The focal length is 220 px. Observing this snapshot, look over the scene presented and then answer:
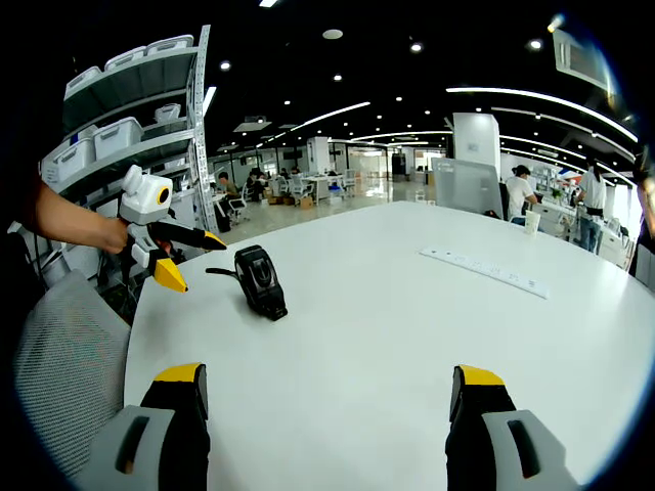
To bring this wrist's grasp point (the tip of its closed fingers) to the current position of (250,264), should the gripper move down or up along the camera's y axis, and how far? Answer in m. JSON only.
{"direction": "up", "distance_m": 0.059}

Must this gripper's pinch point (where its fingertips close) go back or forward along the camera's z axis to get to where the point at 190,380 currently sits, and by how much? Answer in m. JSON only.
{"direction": "back", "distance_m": 0.049}

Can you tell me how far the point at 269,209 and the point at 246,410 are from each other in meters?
5.002

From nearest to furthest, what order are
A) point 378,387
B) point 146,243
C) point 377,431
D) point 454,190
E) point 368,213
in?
1. point 377,431
2. point 378,387
3. point 146,243
4. point 368,213
5. point 454,190

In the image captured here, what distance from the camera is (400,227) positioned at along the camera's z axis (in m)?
0.619

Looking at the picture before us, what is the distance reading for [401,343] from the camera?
0.724ft

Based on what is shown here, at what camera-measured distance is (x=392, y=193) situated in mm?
4474

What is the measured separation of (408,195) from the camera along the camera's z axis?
439.2 cm

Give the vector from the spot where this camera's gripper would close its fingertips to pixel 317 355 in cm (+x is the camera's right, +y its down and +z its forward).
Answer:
(-1.7, 3.8, 9.0)

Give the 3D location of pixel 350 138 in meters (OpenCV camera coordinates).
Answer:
(0.539, -3.245, 5.026)

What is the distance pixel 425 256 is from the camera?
42.2 centimetres

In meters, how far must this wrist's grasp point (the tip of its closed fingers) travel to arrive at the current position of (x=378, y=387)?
0.082

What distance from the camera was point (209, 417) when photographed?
0.449 feet

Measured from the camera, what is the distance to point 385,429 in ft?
0.434

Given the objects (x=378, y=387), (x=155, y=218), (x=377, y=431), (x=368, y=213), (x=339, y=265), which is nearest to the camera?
(x=377, y=431)

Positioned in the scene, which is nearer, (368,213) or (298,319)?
(298,319)

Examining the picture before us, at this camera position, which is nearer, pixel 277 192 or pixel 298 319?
pixel 298 319

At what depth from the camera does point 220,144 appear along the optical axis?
4.602 meters

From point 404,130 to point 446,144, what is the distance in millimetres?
1154

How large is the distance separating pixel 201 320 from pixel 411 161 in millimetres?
5673

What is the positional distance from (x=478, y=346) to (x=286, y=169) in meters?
5.751

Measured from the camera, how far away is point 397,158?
15.430ft

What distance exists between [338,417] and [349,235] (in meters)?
0.468

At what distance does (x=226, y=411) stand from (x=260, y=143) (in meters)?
6.058

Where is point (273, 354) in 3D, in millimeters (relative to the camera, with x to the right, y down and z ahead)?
(-62, 102, 218)

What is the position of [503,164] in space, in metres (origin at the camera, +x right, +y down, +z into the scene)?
(4.423, -2.507, 3.801)

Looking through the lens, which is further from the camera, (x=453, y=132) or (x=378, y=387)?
(x=453, y=132)
